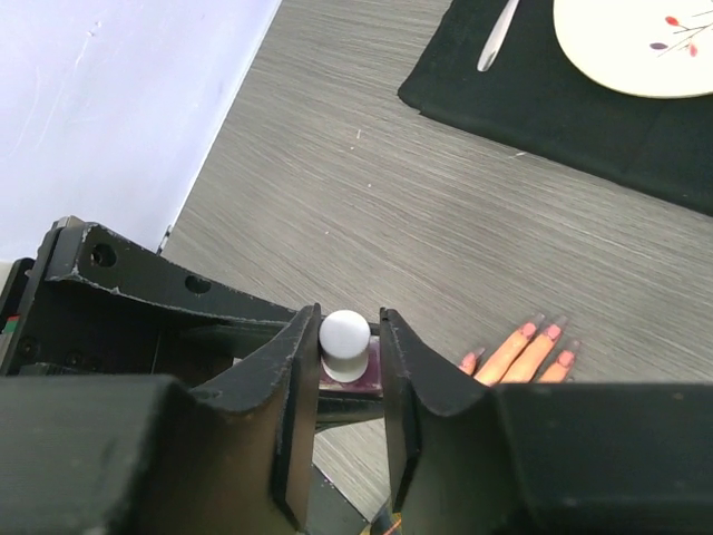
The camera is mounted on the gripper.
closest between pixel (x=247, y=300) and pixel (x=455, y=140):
Pixel (x=247, y=300).
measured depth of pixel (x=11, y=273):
13.6cm.
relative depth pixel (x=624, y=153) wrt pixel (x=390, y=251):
-10.9cm.
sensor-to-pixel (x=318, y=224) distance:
50.9cm.
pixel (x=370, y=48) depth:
51.4cm.
